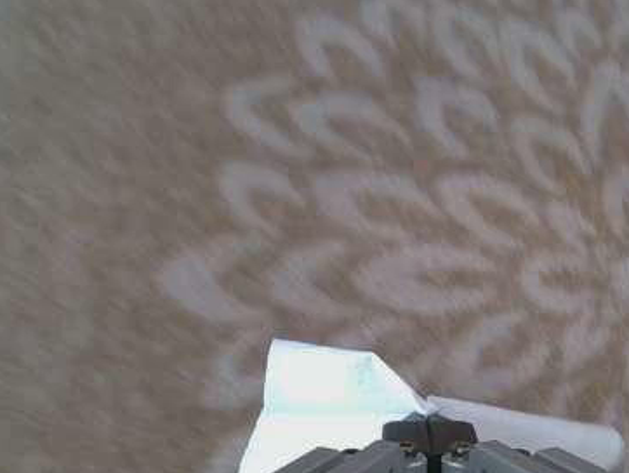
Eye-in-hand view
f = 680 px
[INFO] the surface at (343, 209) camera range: 13.4 in
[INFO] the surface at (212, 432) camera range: 11.7 in
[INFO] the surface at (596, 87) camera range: 14.6 in
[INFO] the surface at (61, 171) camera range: 13.6 in
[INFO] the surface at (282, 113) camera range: 14.2 in
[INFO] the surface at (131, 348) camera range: 12.3 in
